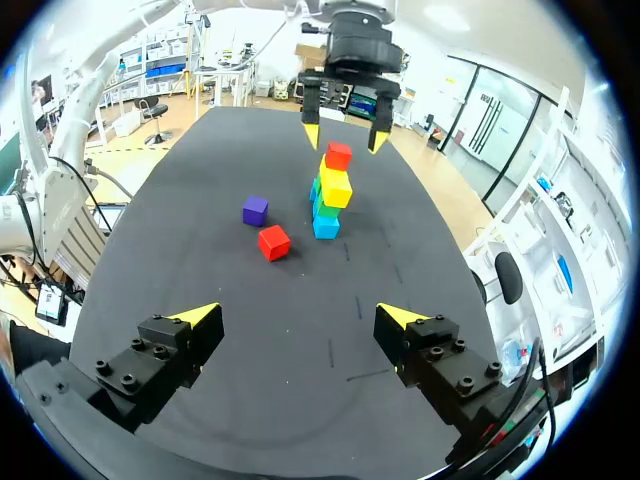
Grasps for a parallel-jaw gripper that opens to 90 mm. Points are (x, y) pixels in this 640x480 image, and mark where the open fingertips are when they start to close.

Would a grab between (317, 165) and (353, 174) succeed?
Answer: Yes

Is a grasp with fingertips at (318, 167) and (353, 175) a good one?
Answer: Yes

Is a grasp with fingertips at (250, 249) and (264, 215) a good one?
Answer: No

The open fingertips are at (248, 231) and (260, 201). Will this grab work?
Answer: Yes

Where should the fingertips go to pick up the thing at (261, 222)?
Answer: [[239, 211], [272, 219]]

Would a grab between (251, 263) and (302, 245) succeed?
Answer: Yes

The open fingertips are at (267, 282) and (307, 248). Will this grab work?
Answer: No

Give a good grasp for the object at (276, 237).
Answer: [[251, 240], [296, 254]]

